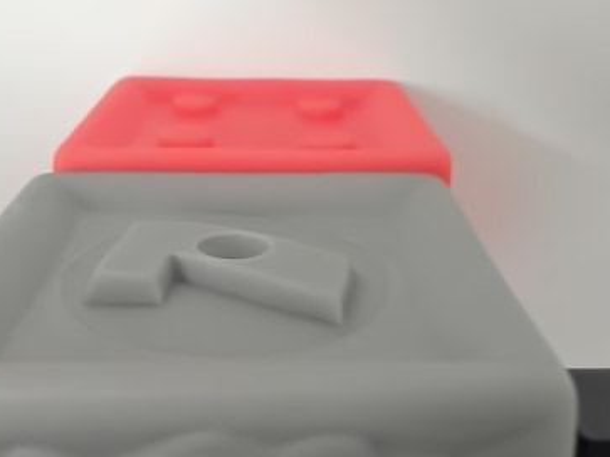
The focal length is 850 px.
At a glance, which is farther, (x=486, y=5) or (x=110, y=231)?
(x=486, y=5)

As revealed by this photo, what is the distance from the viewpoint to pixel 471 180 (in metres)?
0.171

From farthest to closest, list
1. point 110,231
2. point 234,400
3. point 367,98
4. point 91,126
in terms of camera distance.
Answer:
point 367,98
point 91,126
point 110,231
point 234,400

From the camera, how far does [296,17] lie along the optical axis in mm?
158

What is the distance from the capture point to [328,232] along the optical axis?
105 millimetres

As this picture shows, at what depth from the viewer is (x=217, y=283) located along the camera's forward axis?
0.090 meters

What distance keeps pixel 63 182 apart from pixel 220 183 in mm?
21

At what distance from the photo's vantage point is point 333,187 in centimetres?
11.2

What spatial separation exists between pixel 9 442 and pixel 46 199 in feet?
0.138

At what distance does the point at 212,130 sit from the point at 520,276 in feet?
0.259

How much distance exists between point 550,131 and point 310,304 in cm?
9.8

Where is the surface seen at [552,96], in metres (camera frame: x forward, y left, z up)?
(0.165, -0.047, 0.026)

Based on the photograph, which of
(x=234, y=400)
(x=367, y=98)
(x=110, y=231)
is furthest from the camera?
(x=367, y=98)

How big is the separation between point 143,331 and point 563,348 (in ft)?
0.407

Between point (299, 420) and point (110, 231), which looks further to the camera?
point (110, 231)

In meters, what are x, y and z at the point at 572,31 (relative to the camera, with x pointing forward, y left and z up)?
(0.161, -0.050, 0.037)

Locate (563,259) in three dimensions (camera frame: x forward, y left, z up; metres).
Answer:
(0.177, -0.052, -0.006)

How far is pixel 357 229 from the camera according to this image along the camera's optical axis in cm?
10.6

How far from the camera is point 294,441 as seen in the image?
0.072 meters

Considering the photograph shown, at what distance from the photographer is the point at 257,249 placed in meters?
0.097

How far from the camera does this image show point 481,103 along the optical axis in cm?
16.5

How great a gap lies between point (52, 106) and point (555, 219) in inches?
4.02

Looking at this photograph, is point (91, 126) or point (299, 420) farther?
point (91, 126)
